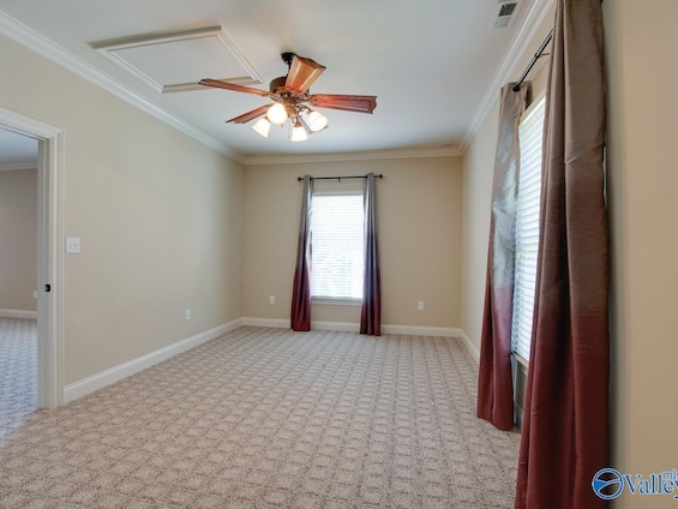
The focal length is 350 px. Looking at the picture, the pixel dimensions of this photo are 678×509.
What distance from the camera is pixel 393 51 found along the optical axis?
8.32ft

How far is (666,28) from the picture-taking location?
44.1 inches

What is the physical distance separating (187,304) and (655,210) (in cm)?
424

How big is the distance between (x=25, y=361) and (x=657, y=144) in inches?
208

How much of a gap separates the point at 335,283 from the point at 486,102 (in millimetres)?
3154

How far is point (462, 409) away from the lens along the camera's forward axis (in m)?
2.72

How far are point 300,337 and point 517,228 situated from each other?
10.7ft

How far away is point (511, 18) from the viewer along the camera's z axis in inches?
85.7

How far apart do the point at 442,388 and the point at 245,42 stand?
321 cm

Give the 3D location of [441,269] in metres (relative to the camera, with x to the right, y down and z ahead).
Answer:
(1.48, 0.22, 5.12)

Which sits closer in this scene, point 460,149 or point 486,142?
point 486,142

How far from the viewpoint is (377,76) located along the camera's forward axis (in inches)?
114

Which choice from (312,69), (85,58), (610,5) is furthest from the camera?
(85,58)

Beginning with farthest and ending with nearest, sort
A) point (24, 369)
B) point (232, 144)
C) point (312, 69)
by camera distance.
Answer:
point (232, 144) > point (24, 369) > point (312, 69)

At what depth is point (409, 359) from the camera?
3.98m

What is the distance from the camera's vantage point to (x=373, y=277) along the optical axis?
511 centimetres

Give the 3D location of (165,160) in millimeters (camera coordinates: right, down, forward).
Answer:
(-1913, -1035, 3714)

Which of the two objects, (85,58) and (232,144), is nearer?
(85,58)

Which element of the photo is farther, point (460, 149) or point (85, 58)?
point (460, 149)

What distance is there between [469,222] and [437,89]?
1.84 m

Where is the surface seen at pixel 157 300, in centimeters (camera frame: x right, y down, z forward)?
(-196, 50, 366)

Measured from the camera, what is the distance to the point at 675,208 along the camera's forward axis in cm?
109

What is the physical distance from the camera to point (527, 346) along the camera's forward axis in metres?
2.34
